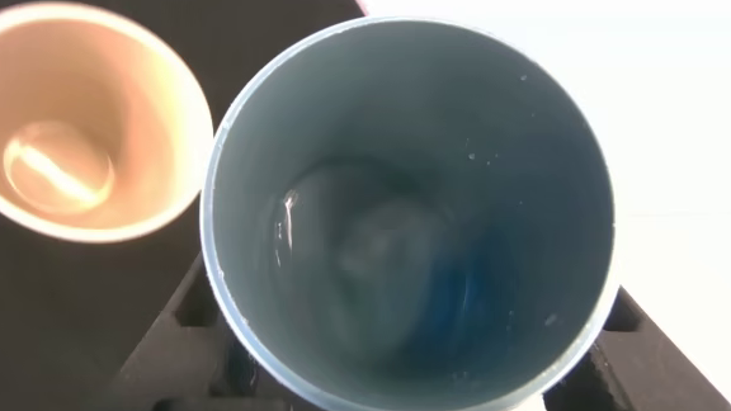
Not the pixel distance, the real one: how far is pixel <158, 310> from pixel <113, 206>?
~6.9cm
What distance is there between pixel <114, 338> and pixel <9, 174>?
~9.9cm
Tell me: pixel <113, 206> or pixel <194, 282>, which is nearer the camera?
Pixel <194, 282>
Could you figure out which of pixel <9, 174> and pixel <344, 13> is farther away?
Pixel <344, 13>
